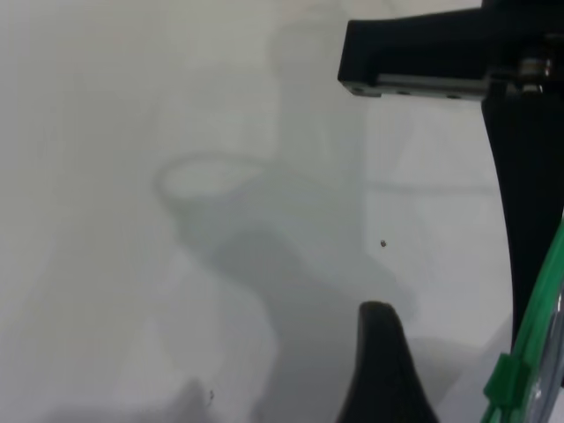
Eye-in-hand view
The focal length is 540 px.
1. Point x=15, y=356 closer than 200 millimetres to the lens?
No
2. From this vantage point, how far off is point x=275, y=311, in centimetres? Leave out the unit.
32.6
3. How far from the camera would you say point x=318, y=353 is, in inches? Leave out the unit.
12.7
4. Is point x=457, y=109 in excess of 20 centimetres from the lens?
Yes
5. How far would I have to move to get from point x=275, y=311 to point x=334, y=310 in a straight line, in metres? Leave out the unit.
0.038
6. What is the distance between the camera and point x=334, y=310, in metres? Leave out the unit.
0.336
